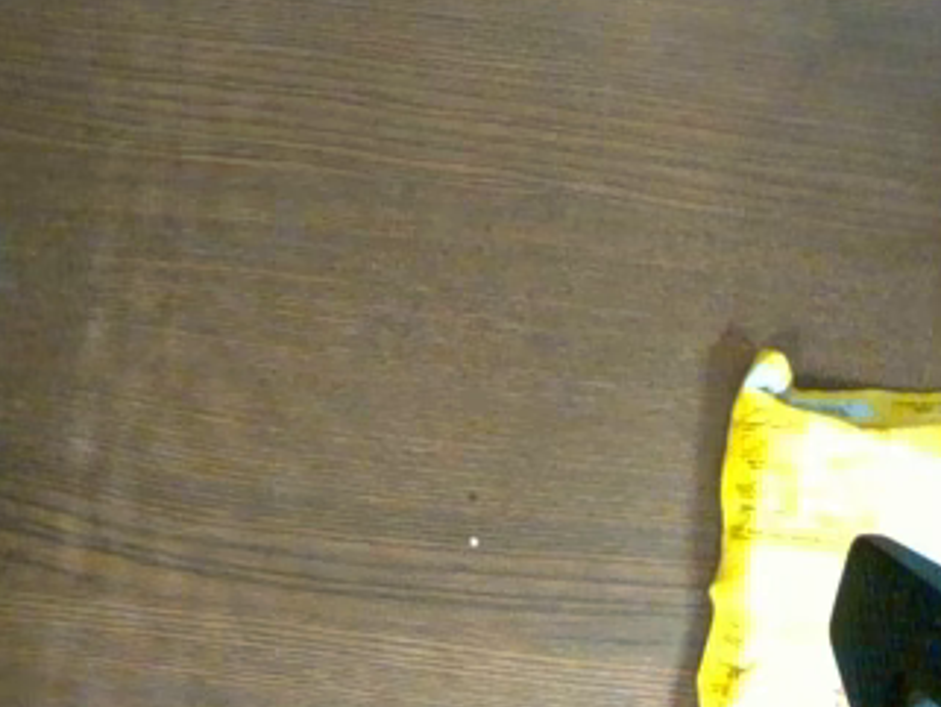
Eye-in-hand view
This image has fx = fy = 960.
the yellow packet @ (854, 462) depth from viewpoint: 13.6 inches
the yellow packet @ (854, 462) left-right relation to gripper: right
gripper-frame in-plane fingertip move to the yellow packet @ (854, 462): 6.9 inches right / 5.7 inches down
